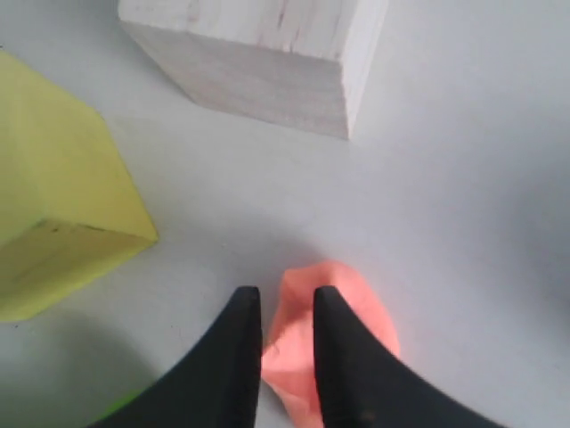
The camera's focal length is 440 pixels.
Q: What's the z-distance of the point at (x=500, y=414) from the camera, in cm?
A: ~13.3 centimeters.
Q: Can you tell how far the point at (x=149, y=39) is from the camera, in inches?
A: ~4.7 inches.
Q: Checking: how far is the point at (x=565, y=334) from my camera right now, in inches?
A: ~5.3 inches.
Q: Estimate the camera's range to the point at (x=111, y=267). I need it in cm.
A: ~16.1 centimeters.
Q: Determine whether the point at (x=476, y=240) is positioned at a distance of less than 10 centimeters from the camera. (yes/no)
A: No.
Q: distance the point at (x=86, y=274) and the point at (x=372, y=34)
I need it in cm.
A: ~12.5 centimeters.
